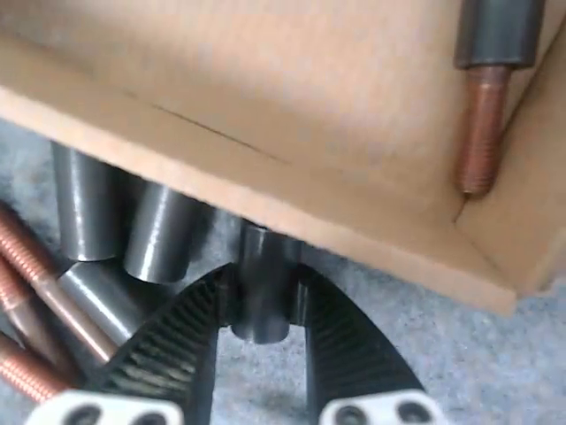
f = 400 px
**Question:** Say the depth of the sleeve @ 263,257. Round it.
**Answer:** about 5 in

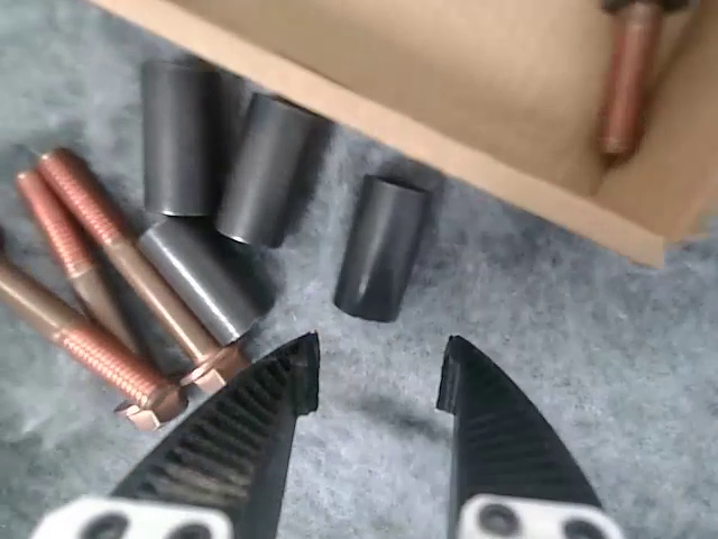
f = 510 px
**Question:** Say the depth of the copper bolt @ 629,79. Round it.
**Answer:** about 5 in

